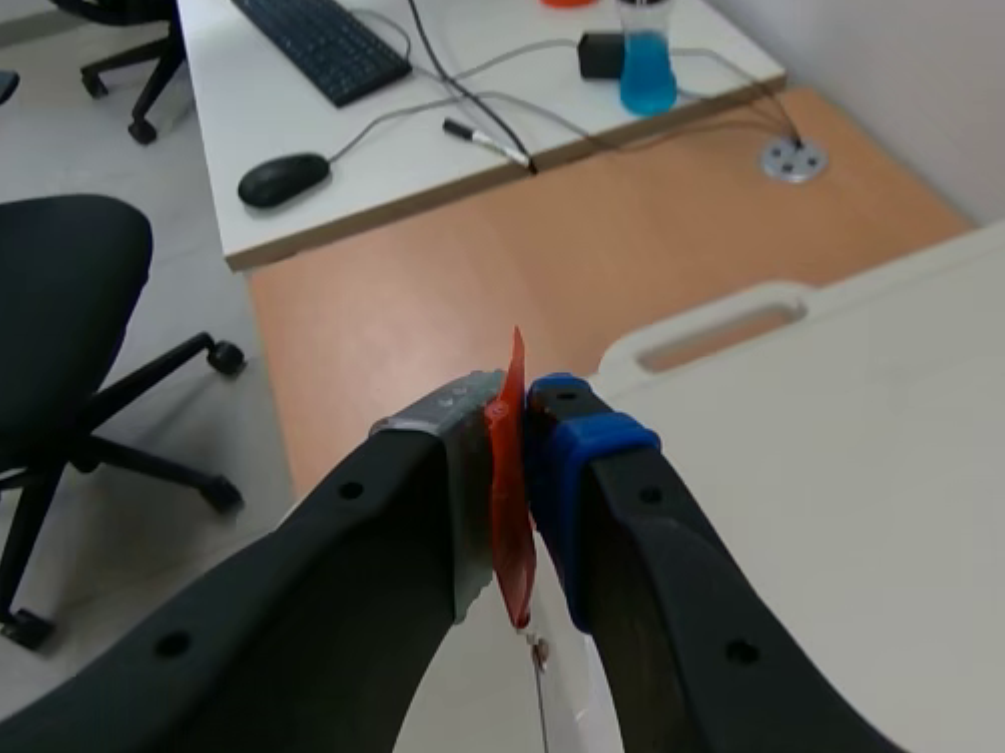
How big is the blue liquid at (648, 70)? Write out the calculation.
Real span ≈ 9.1 cm
Edges: (648, 33), (648, 115)
Span in the image = 115 − 33 = 82 px
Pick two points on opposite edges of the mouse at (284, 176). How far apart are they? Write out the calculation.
Real span ≈ 10.3 cm
Edges: (241, 198), (323, 157)
Span in the image = √((323 − 241)² + (198 − 157)²) = 92 px
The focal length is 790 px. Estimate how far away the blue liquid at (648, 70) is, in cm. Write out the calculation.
Distance = focal length × real span ÷ span in the image = 790 × 9.1 ÷ 82 = 87.7 cm
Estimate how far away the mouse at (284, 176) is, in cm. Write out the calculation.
Distance = focal length × real span ÷ span in the image = 790 × 10.3 ÷ 92 = 88.4 cm
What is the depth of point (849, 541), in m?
0.367
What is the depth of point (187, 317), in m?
1.795
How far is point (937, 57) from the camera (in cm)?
75.4
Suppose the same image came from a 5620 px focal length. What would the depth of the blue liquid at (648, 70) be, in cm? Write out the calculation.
Distance = focal length × real span ÷ span in the image = 5620 × 9.1 ÷ 82 = 623.7 cm
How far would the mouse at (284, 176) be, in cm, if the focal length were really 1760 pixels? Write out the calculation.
Distance = focal length × real span ÷ span in the image = 1760 × 10.3 ÷ 92 = 197.0 cm
